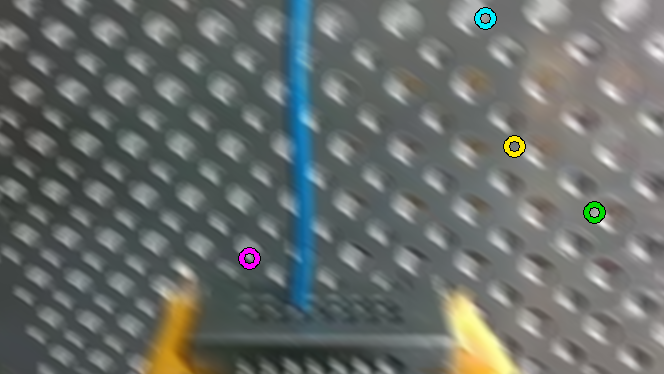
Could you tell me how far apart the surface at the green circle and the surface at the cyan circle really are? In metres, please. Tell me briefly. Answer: Around 0.067 m.
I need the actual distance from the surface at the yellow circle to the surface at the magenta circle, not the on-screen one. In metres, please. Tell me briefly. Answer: Around 0.104 m, point to point.
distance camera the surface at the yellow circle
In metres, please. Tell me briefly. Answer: Approximately 0.222 m.
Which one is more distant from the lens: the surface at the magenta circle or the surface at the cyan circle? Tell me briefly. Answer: The surface at the magenta circle.
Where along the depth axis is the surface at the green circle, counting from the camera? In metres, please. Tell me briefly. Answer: 0.223 m from the camera.
